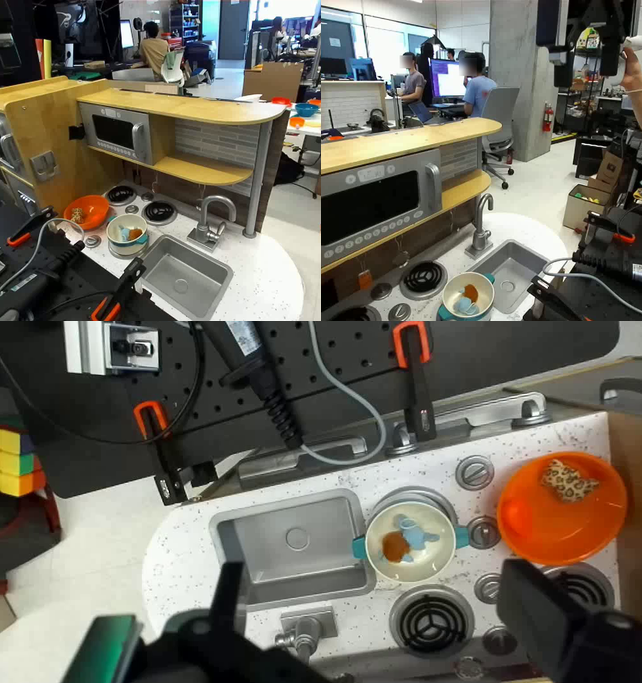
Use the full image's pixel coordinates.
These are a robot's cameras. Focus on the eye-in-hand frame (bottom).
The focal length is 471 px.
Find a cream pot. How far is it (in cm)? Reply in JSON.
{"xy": [431, 561], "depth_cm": 69.5}
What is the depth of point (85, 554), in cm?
161.8
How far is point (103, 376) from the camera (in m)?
0.521
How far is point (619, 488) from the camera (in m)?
0.610
